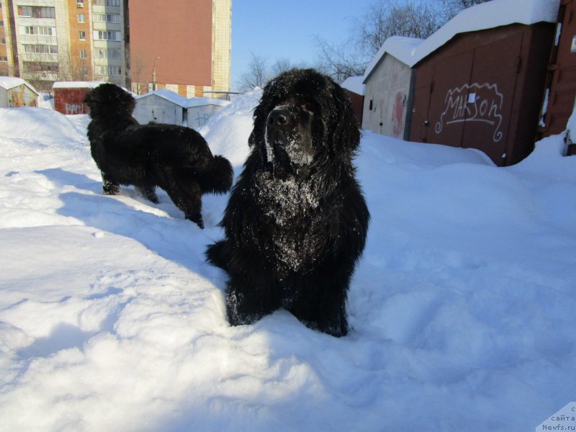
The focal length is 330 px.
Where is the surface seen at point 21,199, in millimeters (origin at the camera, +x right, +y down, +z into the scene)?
(-3235, -196, 4016)

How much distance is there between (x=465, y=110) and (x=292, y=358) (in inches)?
326

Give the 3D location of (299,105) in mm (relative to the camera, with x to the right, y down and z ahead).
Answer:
(75, -701, 2102)

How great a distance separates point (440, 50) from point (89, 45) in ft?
185

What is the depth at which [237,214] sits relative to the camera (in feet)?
7.07

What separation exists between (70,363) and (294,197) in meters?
1.37

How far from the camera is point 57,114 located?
15.7 metres

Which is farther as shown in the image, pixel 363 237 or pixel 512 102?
pixel 512 102

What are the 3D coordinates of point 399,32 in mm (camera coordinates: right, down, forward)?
(8443, -13818, 24969)

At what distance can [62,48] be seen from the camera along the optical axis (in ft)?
158

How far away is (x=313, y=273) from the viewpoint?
214 centimetres

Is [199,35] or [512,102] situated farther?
[199,35]

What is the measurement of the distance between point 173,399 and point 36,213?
3.33 m

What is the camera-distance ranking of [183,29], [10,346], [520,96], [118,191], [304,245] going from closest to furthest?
[10,346] → [304,245] → [118,191] → [520,96] → [183,29]

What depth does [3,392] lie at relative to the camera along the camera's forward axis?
100cm

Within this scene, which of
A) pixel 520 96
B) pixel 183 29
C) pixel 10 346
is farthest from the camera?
pixel 183 29

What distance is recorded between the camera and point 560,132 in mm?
5527

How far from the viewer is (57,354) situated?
1.24 metres

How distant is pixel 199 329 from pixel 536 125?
7215 mm

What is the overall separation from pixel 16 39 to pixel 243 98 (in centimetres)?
5976

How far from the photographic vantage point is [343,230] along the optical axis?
2102mm

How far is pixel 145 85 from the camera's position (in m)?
42.6

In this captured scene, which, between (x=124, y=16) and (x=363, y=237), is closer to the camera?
(x=363, y=237)
